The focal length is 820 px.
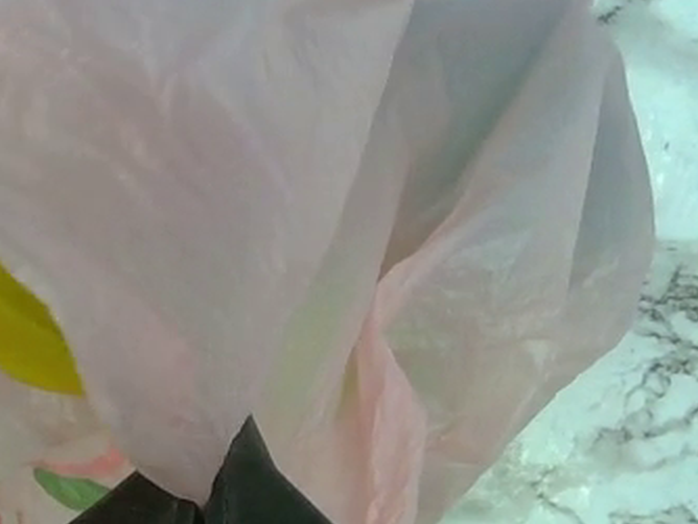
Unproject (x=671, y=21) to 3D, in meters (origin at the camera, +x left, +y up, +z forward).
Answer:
(-0.113, 0.084, 0.309)

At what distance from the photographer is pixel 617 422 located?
31.8cm

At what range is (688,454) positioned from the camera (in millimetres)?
319

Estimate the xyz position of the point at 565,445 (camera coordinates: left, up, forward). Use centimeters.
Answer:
(-8.1, -7.0, 31.8)

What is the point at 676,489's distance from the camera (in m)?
0.320

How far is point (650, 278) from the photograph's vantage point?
1.033 ft

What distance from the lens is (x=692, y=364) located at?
1.040ft

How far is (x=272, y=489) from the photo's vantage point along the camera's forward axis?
0.098 m

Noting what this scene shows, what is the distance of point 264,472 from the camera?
104 mm

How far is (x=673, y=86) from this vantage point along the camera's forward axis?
0.311 metres

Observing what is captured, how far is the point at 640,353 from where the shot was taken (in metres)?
0.316
